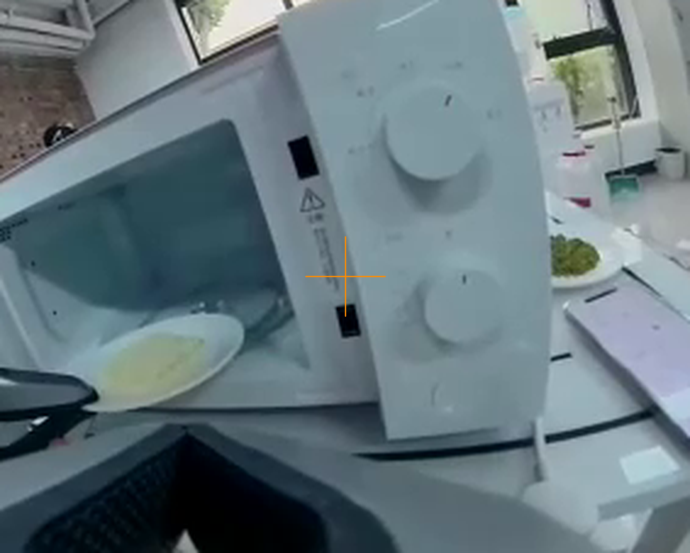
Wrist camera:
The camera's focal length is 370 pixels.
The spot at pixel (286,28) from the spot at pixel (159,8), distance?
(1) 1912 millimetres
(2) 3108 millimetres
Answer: 2
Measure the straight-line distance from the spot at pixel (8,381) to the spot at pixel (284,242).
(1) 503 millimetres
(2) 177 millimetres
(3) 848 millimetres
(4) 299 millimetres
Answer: 2
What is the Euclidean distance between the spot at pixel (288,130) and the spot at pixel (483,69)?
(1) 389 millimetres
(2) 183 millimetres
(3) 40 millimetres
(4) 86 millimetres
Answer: 4
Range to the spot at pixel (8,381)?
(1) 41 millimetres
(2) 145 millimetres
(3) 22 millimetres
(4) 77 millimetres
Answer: 2
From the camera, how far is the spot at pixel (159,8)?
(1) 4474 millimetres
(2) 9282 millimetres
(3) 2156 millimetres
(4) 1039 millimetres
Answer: 3
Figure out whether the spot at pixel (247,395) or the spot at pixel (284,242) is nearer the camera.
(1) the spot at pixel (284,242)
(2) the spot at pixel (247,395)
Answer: 1
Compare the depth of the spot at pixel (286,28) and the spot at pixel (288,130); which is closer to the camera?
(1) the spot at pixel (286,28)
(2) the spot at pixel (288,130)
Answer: 1
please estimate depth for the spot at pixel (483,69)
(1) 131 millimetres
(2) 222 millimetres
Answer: 1
